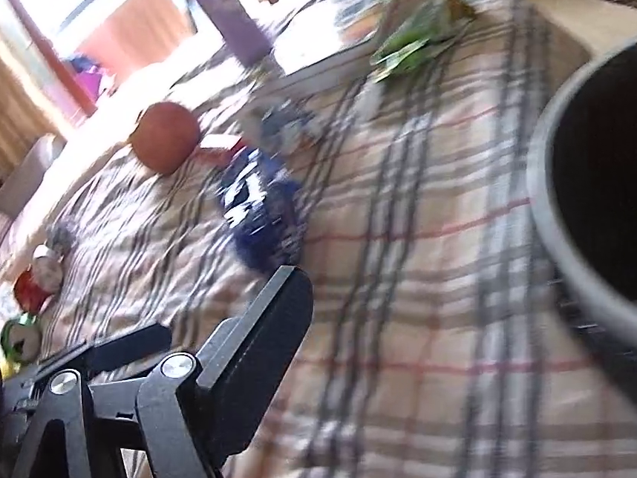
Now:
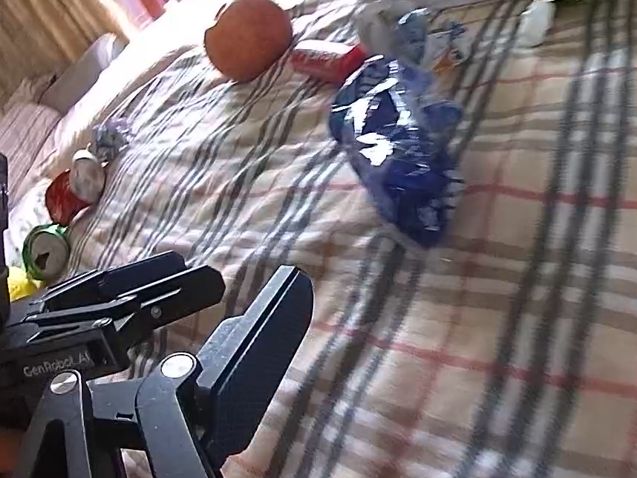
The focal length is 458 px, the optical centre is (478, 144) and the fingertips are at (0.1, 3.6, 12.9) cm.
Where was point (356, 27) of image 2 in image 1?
[240, 122]
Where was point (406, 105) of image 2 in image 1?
[257, 184]
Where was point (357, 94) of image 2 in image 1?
[231, 180]
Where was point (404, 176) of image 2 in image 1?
[250, 236]
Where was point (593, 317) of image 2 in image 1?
[387, 317]
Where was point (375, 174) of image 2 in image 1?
[235, 238]
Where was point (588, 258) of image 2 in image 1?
[388, 277]
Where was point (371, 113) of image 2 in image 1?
[238, 193]
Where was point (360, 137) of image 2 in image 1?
[227, 212]
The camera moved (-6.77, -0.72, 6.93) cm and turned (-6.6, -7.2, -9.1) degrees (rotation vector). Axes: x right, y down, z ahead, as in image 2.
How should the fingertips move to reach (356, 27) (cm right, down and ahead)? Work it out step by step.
Same point in image 1: (240, 122)
Lens distortion: too large to triangulate
Estimated depth ≈ 29.2 cm
Right of the camera ≈ -8.2 cm
Down from the camera ≈ -7.9 cm
Offset = (right, down, depth) - fingertips = (-8.2, -7.9, 29.2) - (0.1, 3.6, 12.9) = (-8.3, -11.5, 16.3) cm
Would closing now pinch that exact spot? no
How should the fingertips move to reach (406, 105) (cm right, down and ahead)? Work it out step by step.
Same point in image 1: (257, 184)
Lens distortion: too large to triangulate
Estimated depth ≈ 19.3 cm
Right of the camera = (x - centre x) · depth / focal length = (406 - 478) · 19.3 / 458 = -3.0 cm
Down from the camera = (y - centre y) · depth / focal length = (105 - 144) · 19.3 / 458 = -1.6 cm
Offset = (right, down, depth) - fingertips = (-3.0, -1.6, 19.3) - (0.1, 3.6, 12.9) = (-3.1, -5.2, 6.4) cm
Would closing now pinch that exact spot? no
